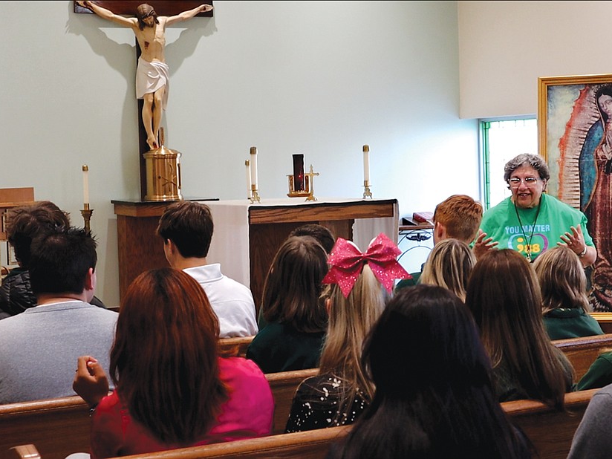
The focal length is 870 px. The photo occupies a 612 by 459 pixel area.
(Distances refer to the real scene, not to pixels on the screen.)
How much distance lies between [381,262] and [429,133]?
738 centimetres

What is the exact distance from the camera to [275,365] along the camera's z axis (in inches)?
117

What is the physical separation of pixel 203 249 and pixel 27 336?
1165mm

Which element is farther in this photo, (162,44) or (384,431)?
(162,44)

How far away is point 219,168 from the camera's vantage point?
864 cm

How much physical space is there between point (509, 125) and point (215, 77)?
128 inches

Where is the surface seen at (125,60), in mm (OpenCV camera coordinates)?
(-1710, -1600, 8280)

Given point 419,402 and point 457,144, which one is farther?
point 457,144

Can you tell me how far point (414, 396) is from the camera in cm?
139

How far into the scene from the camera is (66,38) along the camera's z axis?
8067 mm

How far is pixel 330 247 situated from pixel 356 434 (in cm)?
229

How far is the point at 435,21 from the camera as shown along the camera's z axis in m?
9.55

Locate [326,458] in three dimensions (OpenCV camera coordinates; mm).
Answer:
(35, 392, 1479)

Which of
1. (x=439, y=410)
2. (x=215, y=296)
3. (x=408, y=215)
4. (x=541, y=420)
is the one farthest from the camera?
(x=408, y=215)

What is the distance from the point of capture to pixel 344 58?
923 cm

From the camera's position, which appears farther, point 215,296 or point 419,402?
point 215,296

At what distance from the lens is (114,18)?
8020mm

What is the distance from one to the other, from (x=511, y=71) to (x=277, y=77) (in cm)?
246

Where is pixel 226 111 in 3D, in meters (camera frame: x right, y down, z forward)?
(-0.79, -1.18, 8.71)

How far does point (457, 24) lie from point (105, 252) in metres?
4.63

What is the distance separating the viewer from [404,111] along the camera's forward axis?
948 cm

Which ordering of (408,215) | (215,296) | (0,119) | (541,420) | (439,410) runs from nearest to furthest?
(439,410) → (541,420) → (215,296) → (0,119) → (408,215)

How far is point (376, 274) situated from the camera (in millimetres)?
2394
